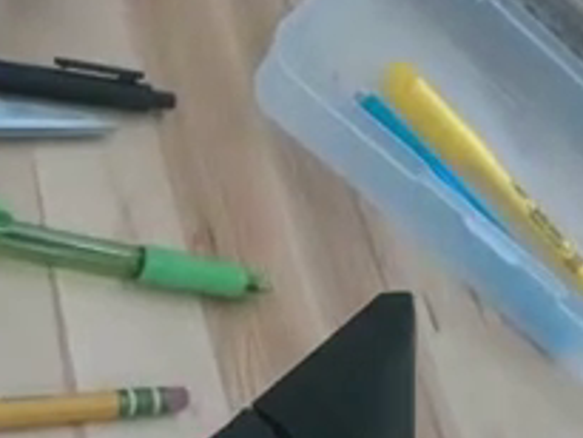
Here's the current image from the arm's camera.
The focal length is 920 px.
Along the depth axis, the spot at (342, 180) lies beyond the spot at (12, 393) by 10.2 cm.
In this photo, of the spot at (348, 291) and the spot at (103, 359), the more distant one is the spot at (348, 291).
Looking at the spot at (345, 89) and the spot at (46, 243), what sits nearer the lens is the spot at (46, 243).
